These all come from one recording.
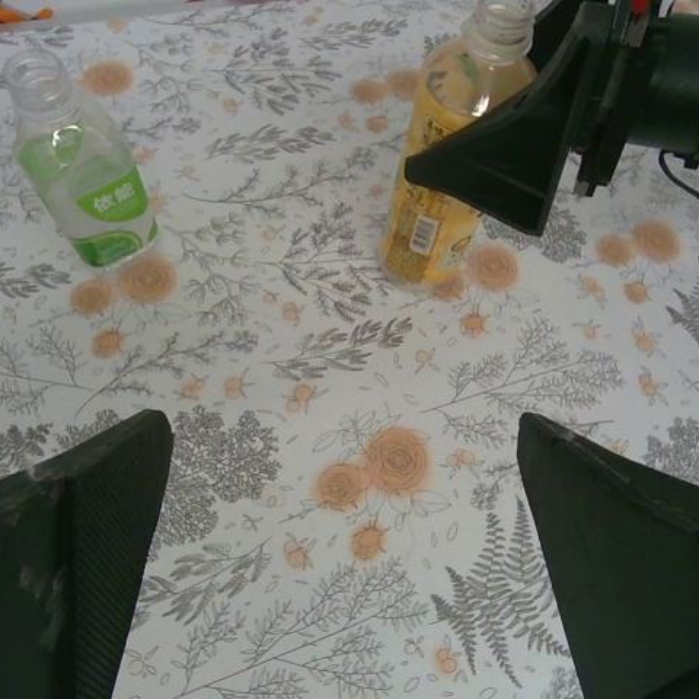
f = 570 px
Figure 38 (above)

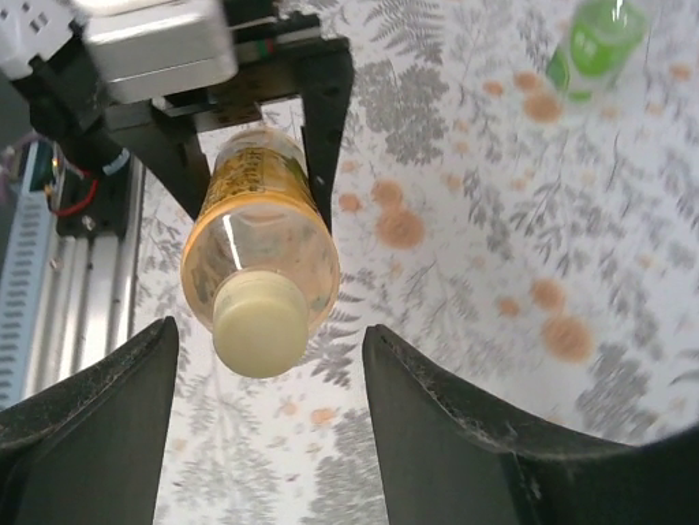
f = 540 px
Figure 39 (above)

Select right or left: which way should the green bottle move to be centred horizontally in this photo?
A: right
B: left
B
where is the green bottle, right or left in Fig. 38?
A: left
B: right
A
